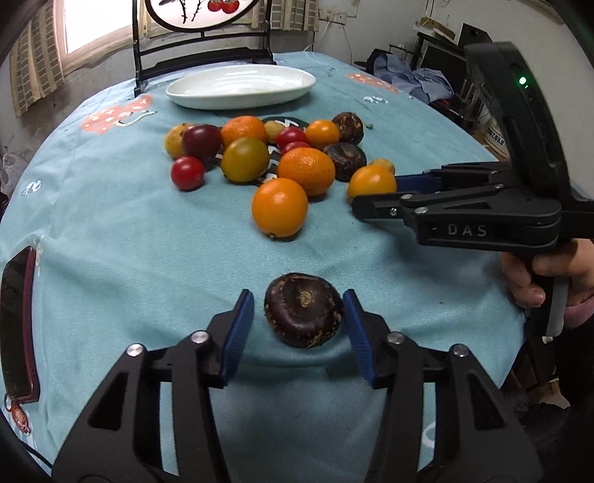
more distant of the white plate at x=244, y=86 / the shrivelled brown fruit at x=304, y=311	white plate
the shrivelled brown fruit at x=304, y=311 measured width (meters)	0.04
